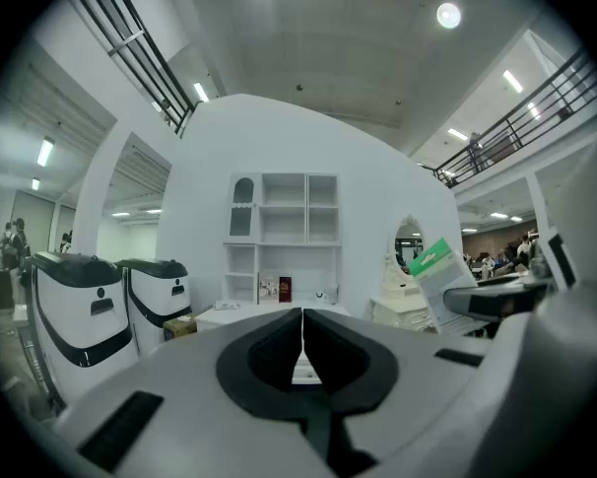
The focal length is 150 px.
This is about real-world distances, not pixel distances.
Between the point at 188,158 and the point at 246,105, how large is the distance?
109.9 centimetres

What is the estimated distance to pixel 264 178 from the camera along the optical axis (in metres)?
1.287

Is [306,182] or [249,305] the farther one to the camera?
[306,182]

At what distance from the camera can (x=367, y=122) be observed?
408.7 centimetres

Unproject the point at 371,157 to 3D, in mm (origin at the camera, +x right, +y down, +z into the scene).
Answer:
(858, -961, 1494)

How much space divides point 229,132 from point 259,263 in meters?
1.703

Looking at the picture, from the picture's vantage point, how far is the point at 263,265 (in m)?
1.327

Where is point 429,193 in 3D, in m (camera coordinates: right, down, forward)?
(1.638, -0.568, 1.452)

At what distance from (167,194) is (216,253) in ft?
3.571

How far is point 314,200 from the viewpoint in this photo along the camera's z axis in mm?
1413

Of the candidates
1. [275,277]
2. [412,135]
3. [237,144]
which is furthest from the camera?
[412,135]

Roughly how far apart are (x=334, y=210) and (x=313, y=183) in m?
0.336

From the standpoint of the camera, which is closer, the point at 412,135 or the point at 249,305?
the point at 249,305

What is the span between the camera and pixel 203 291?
1.338 meters

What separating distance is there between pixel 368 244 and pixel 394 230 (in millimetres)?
342

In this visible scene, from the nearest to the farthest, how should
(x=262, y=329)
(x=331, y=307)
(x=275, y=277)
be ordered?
(x=262, y=329), (x=331, y=307), (x=275, y=277)

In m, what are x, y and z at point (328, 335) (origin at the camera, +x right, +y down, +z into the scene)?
(0.017, 0.057, 0.077)

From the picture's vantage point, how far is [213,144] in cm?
153.7

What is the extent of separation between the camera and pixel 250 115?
62.54 inches

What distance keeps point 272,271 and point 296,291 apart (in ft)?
0.939

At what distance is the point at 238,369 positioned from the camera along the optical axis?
44mm

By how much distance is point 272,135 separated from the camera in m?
1.529

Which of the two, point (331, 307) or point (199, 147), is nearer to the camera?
point (331, 307)
